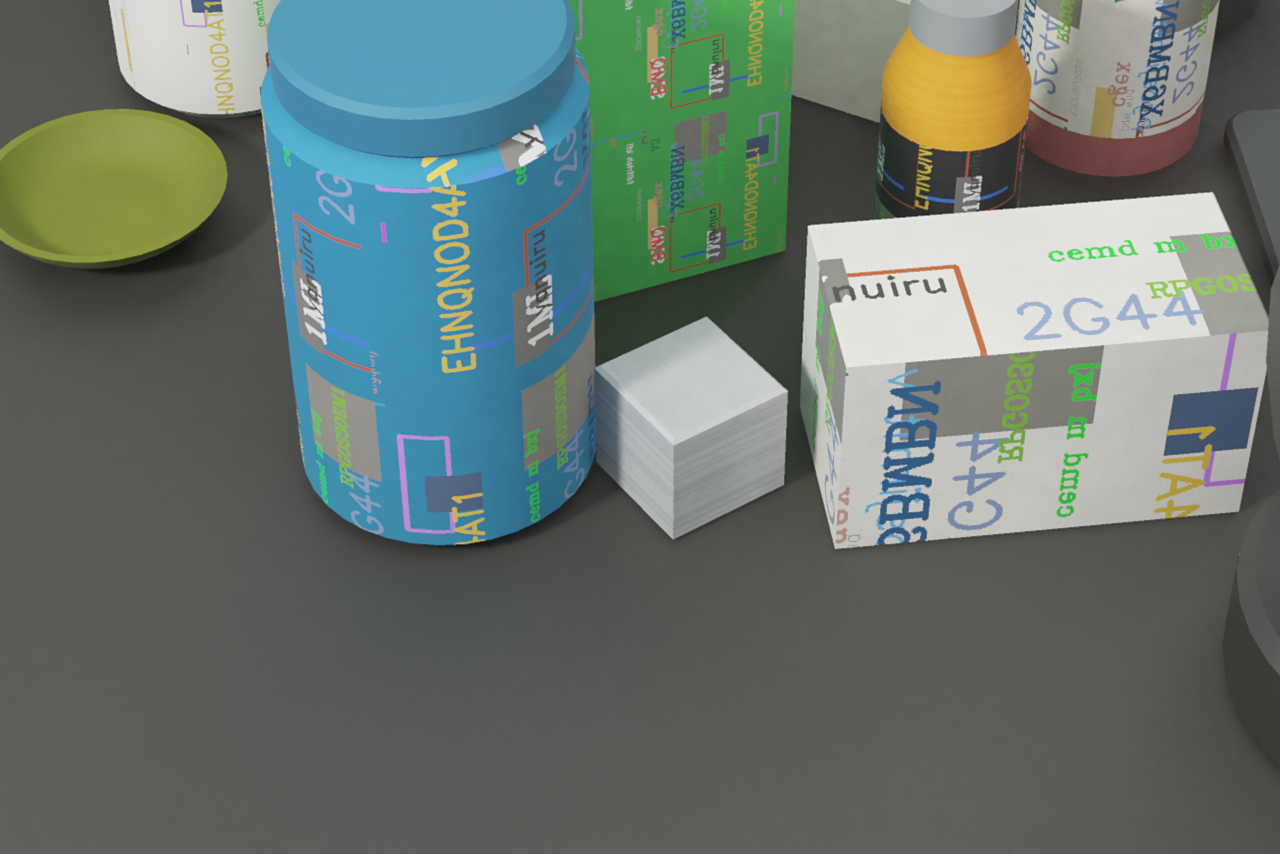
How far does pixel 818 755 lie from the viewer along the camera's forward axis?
71.6 cm

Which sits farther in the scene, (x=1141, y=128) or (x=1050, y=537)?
(x=1141, y=128)

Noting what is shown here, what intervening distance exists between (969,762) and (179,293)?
0.289m

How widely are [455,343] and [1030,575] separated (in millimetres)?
170

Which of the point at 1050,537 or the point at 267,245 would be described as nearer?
the point at 1050,537

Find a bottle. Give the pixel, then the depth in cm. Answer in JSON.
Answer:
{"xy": [953, 112], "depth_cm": 79.3}

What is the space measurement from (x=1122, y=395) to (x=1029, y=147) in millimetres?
177

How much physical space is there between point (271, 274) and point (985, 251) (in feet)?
0.746

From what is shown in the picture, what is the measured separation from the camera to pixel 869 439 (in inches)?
29.22

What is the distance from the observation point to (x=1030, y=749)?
717mm

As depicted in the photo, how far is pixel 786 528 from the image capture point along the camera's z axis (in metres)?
0.776

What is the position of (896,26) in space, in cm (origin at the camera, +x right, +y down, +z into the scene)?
(8.0, -12.5, 88.3)

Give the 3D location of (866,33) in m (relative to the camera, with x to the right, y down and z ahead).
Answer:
(0.071, -0.124, 0.890)

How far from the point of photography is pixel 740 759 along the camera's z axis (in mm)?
715

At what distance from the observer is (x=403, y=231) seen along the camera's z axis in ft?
2.263

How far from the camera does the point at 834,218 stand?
0.875 m

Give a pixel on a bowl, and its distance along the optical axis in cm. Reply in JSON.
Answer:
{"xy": [107, 187], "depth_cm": 88.2}

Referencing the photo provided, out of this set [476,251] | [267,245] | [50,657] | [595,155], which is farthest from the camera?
[267,245]

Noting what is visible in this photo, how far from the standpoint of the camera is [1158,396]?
29.32 inches
